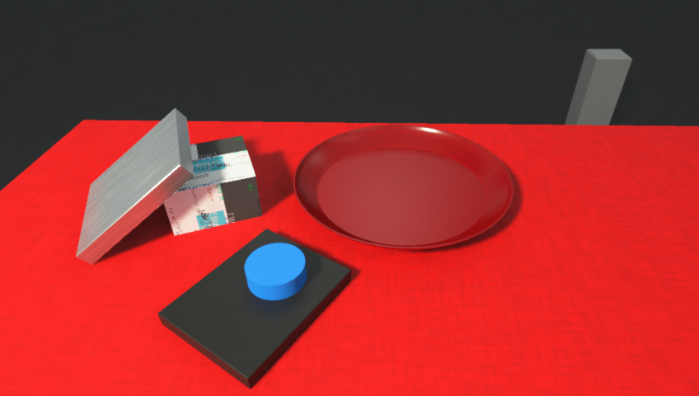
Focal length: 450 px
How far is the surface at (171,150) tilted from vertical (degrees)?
56 deg
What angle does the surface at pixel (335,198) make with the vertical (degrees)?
90 deg
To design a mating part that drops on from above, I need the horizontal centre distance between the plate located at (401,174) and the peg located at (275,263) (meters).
0.12 m
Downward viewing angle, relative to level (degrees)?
36 deg
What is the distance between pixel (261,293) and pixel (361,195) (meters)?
0.12 m
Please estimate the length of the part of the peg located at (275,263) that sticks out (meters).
0.01 m
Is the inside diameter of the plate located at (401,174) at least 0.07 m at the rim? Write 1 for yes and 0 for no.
1
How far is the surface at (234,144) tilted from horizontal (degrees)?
0 deg
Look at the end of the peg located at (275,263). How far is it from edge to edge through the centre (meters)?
0.03 m
